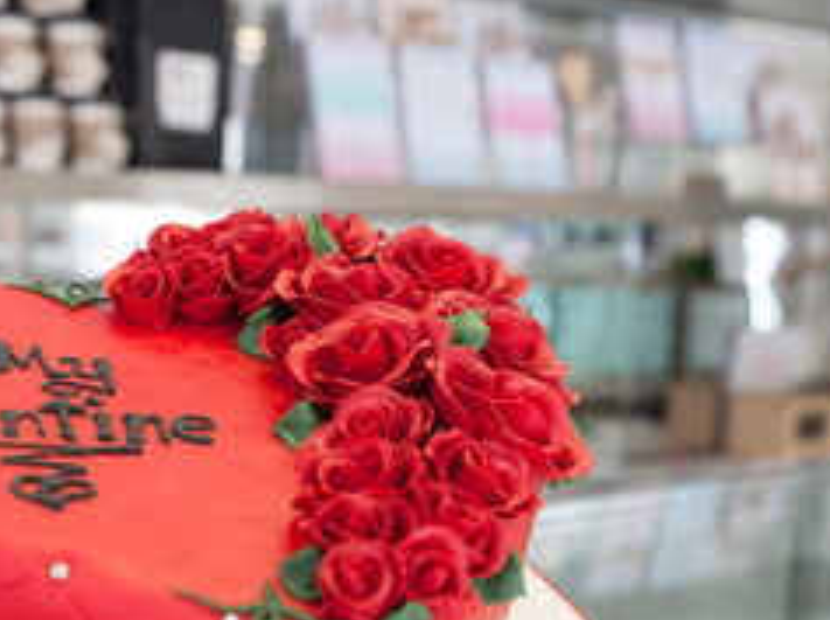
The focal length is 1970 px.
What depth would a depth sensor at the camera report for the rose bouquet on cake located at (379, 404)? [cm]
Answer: Approximately 59.7cm.
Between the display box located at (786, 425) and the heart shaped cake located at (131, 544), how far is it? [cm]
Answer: Around 192.4cm, point to point.
